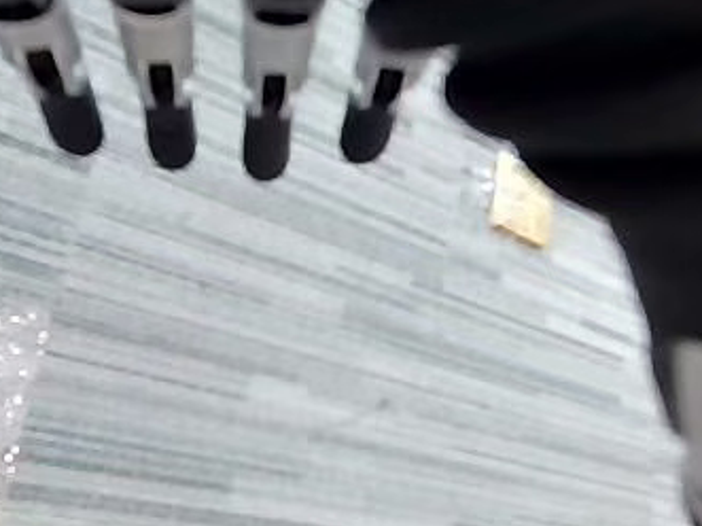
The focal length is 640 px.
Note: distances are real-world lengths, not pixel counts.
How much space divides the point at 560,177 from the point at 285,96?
0.259 ft

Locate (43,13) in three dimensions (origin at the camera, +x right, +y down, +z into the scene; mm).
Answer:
(-56, -46, 112)

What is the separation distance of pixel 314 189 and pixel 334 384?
0.208 metres

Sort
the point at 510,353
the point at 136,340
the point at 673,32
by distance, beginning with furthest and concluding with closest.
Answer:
the point at 510,353 → the point at 136,340 → the point at 673,32

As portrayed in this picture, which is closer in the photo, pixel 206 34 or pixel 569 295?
pixel 206 34

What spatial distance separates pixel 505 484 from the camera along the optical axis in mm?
772

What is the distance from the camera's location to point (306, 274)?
2.174ft

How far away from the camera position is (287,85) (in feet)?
0.584

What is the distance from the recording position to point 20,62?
13.8 cm

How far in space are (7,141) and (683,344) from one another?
21.15 inches

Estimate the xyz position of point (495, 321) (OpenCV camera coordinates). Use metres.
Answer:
(0.170, 0.072, 0.800)

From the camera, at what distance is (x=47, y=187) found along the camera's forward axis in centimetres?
53.5

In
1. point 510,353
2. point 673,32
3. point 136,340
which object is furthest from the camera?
point 510,353

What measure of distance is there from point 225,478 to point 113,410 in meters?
0.128

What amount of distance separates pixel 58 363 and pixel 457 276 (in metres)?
0.463

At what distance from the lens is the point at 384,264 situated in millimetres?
722

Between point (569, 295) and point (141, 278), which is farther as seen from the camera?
point (569, 295)

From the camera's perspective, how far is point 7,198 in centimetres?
51.6

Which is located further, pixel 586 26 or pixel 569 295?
pixel 569 295

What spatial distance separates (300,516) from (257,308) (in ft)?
0.696

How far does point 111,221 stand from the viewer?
0.560 meters

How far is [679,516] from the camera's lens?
94.0cm

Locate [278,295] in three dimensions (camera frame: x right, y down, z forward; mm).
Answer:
(-75, 34, 641)
